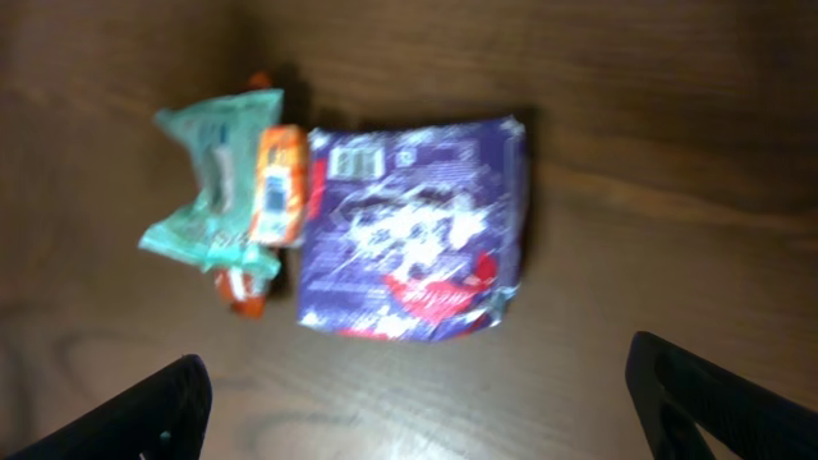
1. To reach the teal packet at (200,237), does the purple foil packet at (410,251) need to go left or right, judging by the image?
Left.
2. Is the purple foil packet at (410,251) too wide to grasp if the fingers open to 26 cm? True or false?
False.
